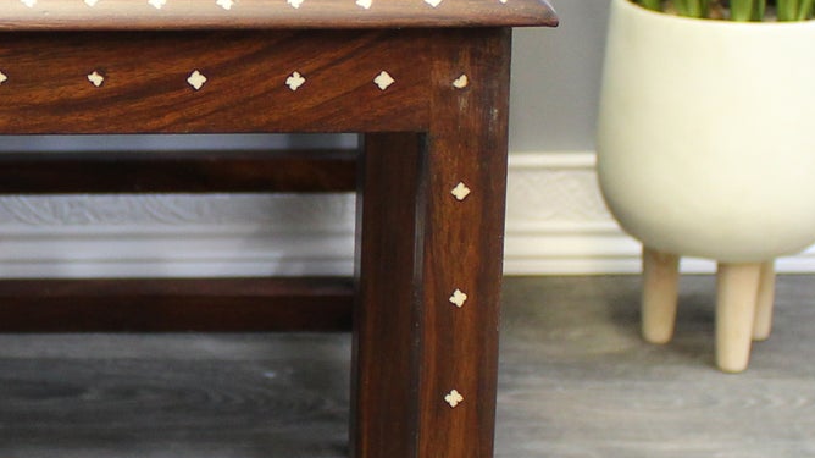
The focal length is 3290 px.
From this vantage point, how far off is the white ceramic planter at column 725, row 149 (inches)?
About 72.8 inches
